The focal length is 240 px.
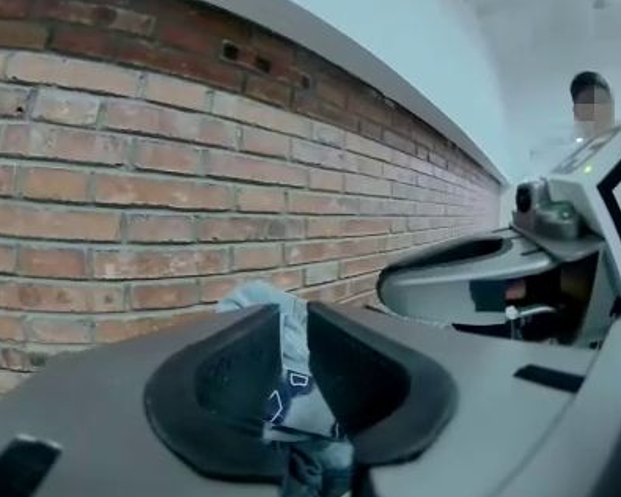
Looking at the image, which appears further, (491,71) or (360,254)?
(491,71)

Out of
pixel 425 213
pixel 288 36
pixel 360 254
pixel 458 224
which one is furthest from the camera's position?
pixel 458 224

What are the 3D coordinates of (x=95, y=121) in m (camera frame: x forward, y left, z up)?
(0.238, 0.323, 0.172)

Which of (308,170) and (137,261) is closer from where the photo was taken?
(137,261)

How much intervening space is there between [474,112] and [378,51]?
899mm

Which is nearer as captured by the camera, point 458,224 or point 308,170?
point 308,170

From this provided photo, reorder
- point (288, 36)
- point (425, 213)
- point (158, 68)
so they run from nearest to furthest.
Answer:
point (158, 68) → point (288, 36) → point (425, 213)

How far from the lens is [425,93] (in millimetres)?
574

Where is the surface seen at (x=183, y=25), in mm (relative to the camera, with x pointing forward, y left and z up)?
(266, 226, 383)

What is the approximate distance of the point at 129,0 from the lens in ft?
0.63

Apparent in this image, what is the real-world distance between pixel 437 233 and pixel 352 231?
25.19 inches

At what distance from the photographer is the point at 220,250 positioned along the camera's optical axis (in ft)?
1.38

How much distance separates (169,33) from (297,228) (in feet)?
1.52

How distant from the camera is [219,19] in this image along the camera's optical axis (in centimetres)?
29.9

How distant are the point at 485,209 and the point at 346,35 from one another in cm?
201.7

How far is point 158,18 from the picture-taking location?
0.23m

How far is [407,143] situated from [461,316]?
0.82m

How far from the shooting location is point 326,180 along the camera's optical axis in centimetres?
55.2

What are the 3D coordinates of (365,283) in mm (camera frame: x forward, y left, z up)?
(729, -166, -110)

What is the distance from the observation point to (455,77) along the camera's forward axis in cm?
75.7

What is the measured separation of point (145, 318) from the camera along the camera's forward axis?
35.5cm

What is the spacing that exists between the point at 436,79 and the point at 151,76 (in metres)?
0.84

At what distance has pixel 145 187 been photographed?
0.31 m
